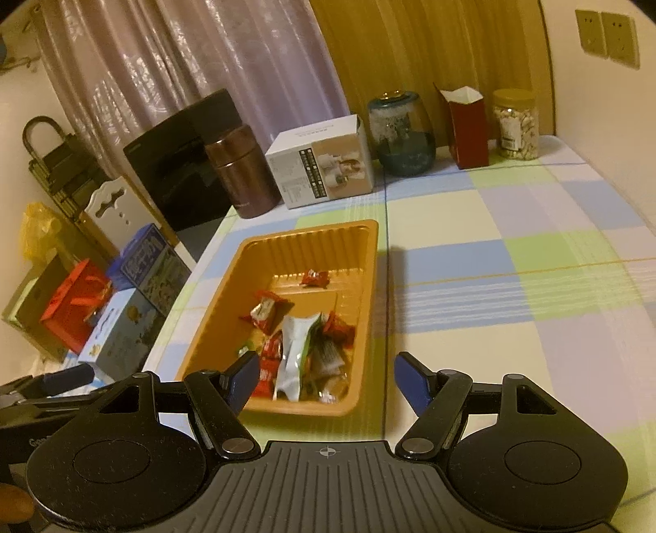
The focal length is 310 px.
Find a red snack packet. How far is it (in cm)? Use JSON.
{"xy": [313, 278], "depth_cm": 43.2}
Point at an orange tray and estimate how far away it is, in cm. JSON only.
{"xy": [274, 261], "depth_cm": 46.8}
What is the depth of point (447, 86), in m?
0.524
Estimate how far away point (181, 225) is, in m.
0.983
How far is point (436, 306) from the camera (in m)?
0.350
